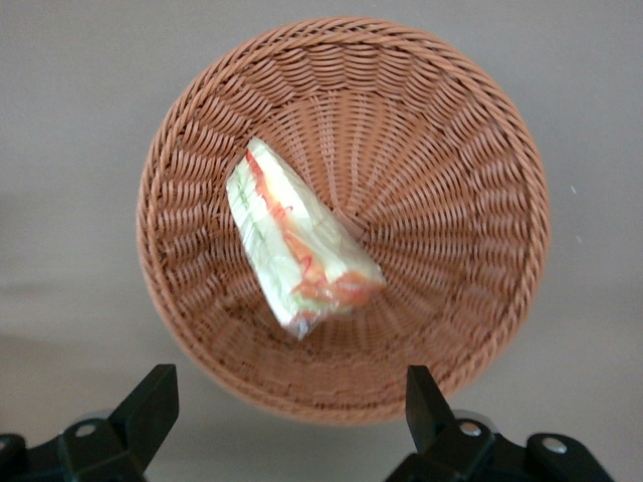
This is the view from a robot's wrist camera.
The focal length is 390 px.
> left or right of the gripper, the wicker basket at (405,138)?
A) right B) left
A
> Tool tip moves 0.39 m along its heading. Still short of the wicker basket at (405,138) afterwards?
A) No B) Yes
A
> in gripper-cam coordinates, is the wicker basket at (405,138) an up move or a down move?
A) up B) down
A
